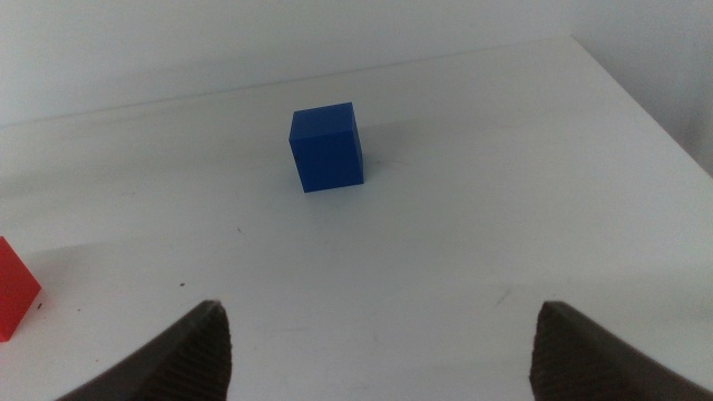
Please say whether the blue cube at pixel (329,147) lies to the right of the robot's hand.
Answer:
No.
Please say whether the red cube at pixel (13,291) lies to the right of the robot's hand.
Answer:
No.
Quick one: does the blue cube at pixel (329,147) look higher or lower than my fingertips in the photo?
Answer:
Higher.
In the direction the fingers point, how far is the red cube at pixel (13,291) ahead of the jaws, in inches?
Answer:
8.0 inches.
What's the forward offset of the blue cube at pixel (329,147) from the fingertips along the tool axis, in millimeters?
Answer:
288 millimeters.
